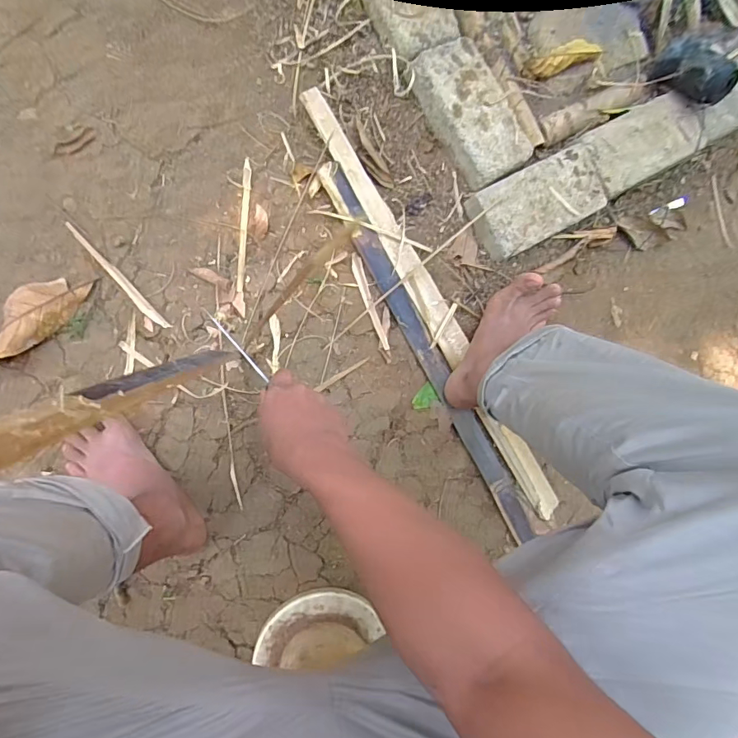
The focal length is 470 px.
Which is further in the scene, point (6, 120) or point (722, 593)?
point (6, 120)

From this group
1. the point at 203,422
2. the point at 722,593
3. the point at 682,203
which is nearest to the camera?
the point at 722,593

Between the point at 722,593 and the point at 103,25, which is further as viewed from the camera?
the point at 103,25

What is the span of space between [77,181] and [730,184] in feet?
3.72

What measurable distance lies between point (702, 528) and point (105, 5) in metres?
0.96

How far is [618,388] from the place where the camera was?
42.3cm

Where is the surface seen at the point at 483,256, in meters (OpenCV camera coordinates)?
(0.176, -0.174, 0.723)

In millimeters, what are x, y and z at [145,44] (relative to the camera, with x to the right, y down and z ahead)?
(-335, -487, 701)

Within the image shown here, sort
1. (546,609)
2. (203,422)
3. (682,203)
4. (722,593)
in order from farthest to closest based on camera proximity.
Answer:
(682,203) → (203,422) → (546,609) → (722,593)

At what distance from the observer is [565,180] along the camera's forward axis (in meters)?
0.73

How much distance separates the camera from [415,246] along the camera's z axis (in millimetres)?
724

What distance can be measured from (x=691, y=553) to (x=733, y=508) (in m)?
0.04

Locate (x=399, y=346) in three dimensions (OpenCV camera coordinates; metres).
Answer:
(0.046, -0.034, 0.704)

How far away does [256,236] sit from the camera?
691mm

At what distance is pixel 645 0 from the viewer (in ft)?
2.81

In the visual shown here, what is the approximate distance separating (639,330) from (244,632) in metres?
0.80

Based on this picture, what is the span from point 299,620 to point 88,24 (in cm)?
91.6

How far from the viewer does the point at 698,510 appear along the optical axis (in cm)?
29.6

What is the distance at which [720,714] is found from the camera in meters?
0.28

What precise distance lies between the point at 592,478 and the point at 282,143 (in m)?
0.63

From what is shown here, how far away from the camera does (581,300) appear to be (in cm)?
78.0

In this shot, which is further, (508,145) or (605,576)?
(508,145)

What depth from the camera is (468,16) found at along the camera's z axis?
739mm
